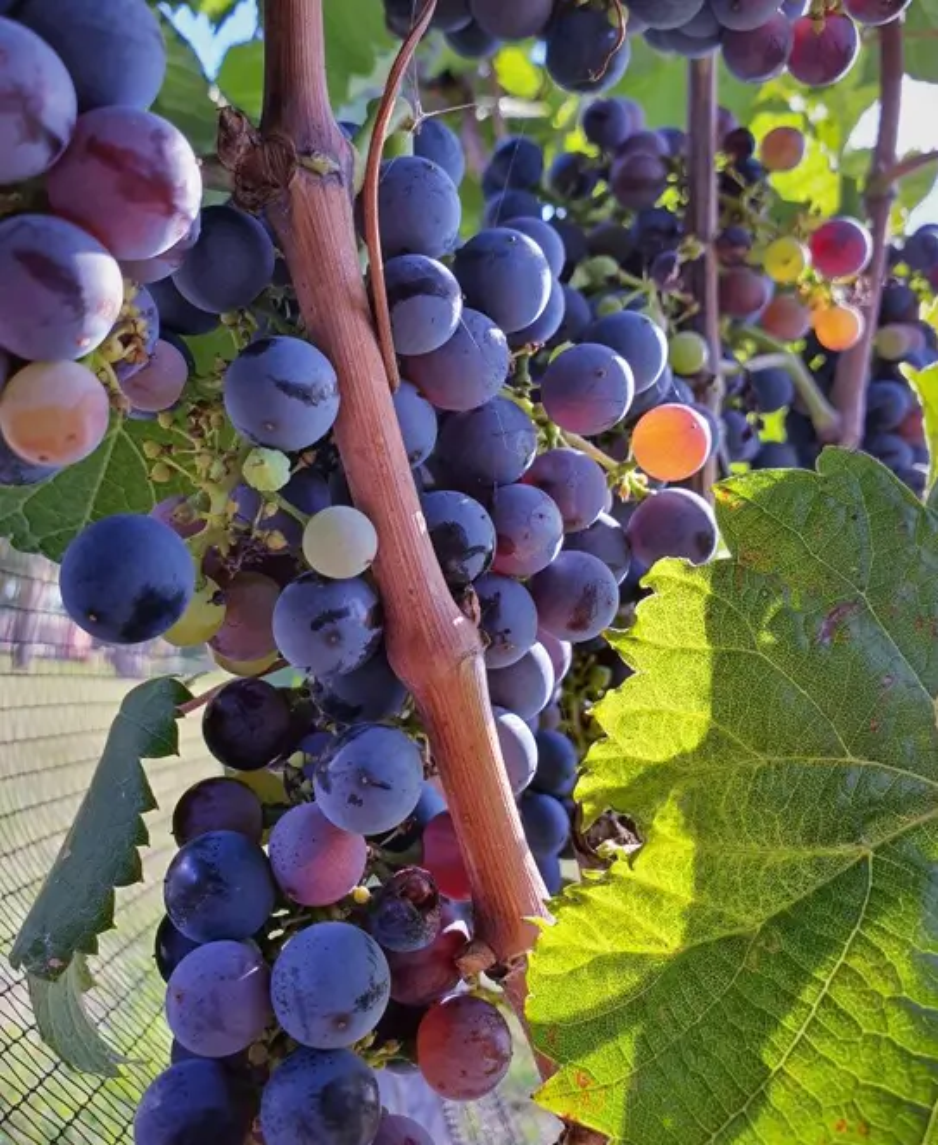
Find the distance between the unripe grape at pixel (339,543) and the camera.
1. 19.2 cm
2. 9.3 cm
1.
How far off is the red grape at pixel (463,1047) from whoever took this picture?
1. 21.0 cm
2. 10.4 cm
1.
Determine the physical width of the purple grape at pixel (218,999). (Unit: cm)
1.3 cm
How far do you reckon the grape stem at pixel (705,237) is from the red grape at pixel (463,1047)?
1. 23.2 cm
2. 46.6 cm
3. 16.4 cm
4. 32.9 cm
3.
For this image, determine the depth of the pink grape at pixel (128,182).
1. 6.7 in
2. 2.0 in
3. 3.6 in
1.
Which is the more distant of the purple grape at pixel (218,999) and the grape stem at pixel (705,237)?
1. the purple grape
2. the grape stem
2.
